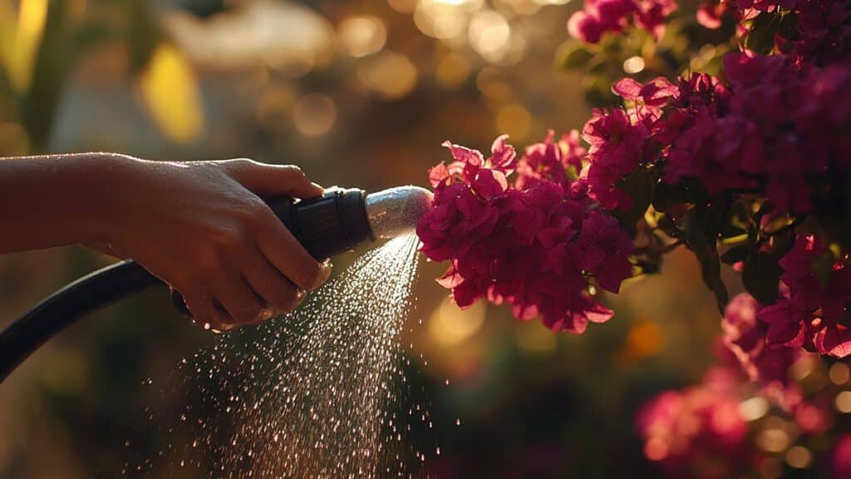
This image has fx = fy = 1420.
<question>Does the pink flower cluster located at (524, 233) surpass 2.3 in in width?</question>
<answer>Yes.</answer>
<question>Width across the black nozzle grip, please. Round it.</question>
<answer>About 1 in across.</answer>
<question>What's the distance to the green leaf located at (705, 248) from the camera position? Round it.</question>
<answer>It's 26 in away.</answer>
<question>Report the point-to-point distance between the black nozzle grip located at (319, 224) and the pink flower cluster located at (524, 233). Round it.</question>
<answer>Roughly 4 in.</answer>
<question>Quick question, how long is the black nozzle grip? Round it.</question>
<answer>It comes to about 4 in.</answer>
